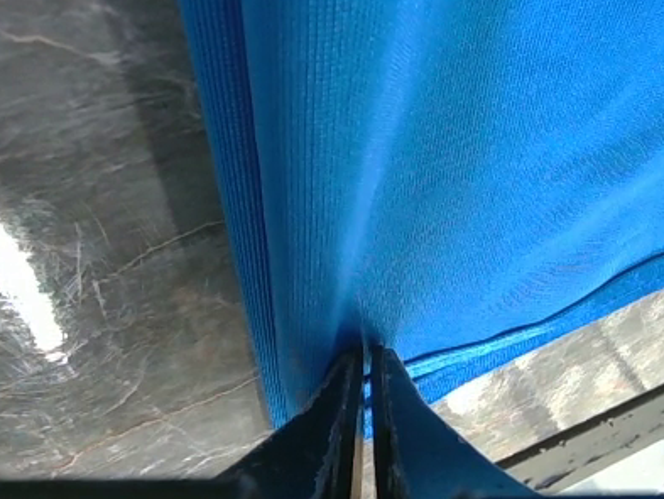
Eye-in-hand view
**Question:** Using depth, how far is the spot at pixel 553,476 from the spot at pixel 195,406, in centimeters? Round it. Digits only.
**Answer:** 30

**Question:** Which is closer: the spot at pixel 240,80, the spot at pixel 553,476?
**Answer:** spot at pixel 240,80

**Question:** I'd like the distance from the camera to the spot at pixel 389,254. Answer in centimeters. Round it. Digits only.
**Answer:** 12

**Question:** Camera-to-spot at pixel 421,342 range, in centimeters? Round it. Digits only.
**Answer:** 16

**Question:** Nearer to camera: the spot at pixel 195,406, or the spot at pixel 7,239?
**Answer:** spot at pixel 7,239

**Question:** In this picture, how far from the camera is the spot at pixel 53,251, in centimeters? Round it. Digits only.
**Answer:** 9

**Question:** Please compute the straight-line distance between the spot at pixel 240,80 and the spot at pixel 7,239. Answer in centimeters. Round it. Digits only.
**Answer:** 4

